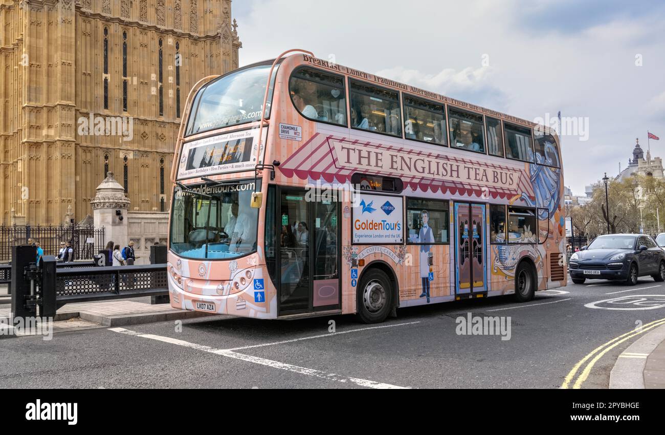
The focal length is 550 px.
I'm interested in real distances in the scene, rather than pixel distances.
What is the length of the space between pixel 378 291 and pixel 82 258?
17.7 m

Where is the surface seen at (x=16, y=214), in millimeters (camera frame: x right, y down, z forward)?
(-27535, -290, 47844)

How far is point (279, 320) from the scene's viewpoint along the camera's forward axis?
34.7 feet

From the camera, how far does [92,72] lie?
160 ft

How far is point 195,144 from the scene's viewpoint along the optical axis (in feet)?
30.8

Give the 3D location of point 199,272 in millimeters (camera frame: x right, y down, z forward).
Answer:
(-2134, 872, 8789)

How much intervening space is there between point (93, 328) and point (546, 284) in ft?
35.9

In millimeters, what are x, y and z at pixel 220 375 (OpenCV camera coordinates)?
(-1232, 1732, 6023)

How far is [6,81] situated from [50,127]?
9.38 metres

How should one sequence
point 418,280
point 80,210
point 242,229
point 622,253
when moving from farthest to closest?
1. point 80,210
2. point 622,253
3. point 418,280
4. point 242,229

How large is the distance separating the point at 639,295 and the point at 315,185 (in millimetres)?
10698

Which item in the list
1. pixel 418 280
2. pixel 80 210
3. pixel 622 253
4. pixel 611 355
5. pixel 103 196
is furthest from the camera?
pixel 80 210

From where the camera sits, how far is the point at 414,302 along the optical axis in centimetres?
1060

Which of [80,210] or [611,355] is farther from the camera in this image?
[80,210]

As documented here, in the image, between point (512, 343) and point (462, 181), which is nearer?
point (512, 343)

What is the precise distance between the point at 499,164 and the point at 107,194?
648 inches

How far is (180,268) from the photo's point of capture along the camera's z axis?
30.0 feet

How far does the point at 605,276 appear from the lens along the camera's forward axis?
17.8 meters

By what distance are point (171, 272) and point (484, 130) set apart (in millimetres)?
7591

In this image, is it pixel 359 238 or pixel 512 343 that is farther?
pixel 359 238

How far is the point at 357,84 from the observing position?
9.73 m

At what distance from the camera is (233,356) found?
7.05 metres

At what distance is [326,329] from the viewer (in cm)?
934
